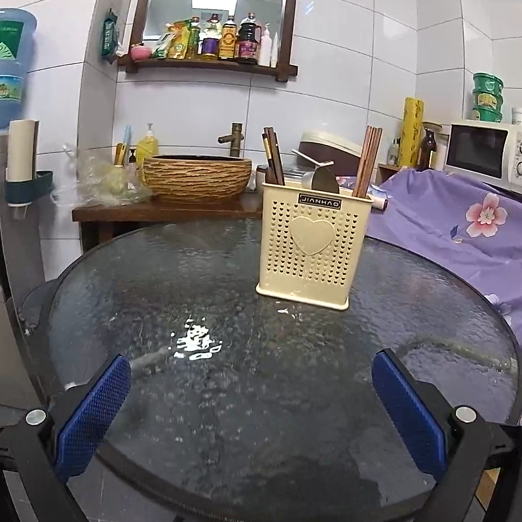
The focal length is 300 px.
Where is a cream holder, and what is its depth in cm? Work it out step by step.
Location: (315, 251)
Edge pixels: (261, 234), (360, 253)
Apparent size = sqrt((360 - 261)^2 + (253 - 234)^2) = 101 px
Real size ≈ 13.2 cm
Depth = focal length * real size / apparent size = 300 * 13.2 / 101 = 39.2 cm
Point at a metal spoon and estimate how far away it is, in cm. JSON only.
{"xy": [324, 180], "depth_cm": 37.5}
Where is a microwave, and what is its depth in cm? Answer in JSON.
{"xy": [491, 155], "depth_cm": 78.4}
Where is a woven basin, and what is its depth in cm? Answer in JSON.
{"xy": [197, 177], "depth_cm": 87.2}
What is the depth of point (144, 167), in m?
0.931
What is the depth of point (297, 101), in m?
1.215
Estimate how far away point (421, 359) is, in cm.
30.7
